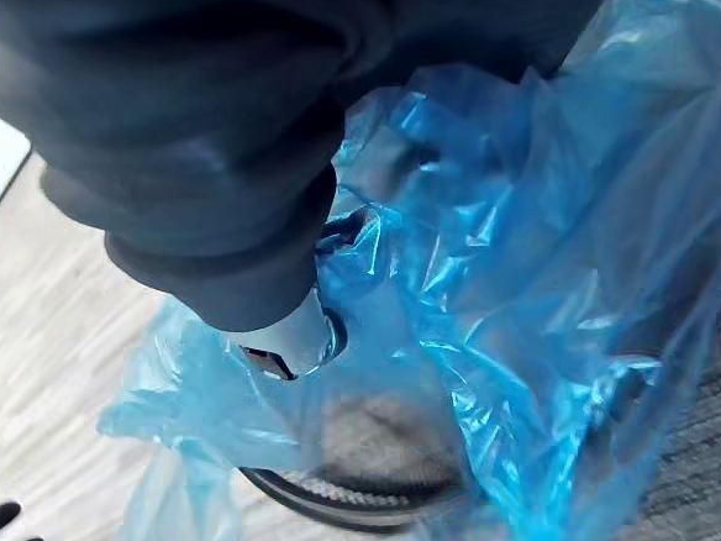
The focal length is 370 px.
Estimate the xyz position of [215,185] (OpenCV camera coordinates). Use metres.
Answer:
(-0.035, -0.020, 0.089)

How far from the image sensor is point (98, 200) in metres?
0.10

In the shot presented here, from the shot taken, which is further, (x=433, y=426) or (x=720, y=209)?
(x=433, y=426)

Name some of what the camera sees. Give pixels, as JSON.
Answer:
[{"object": "small black bin", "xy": [322, 493]}]

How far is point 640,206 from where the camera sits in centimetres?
11.9

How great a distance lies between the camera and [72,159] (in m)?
0.09

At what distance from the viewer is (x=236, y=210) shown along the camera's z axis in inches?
3.67

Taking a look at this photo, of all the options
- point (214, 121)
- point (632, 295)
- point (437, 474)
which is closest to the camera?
point (214, 121)

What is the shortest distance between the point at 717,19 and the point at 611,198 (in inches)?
2.72

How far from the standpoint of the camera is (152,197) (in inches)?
3.82

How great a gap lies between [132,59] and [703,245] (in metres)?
0.15

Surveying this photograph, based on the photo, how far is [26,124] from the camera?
0.08m

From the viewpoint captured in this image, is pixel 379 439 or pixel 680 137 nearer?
pixel 680 137

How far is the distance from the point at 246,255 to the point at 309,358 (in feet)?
0.17

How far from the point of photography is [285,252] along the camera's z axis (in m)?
0.10

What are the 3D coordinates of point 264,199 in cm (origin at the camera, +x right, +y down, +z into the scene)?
(-2.1, -1.5, 8.0)

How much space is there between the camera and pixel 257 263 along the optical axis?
107 mm

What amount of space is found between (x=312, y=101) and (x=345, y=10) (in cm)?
1.6
